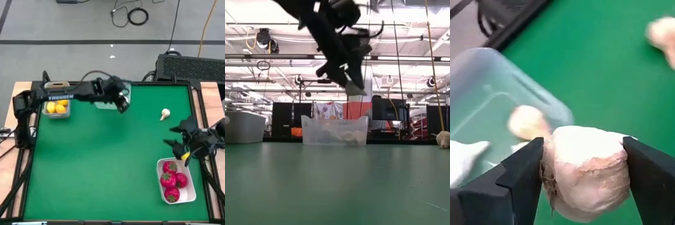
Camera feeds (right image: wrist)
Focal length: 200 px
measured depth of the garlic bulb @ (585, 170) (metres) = 0.087
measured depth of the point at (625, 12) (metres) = 0.337
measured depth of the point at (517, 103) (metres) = 0.277
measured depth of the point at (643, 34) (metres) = 0.319
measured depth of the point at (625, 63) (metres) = 0.299
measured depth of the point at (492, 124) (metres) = 0.267
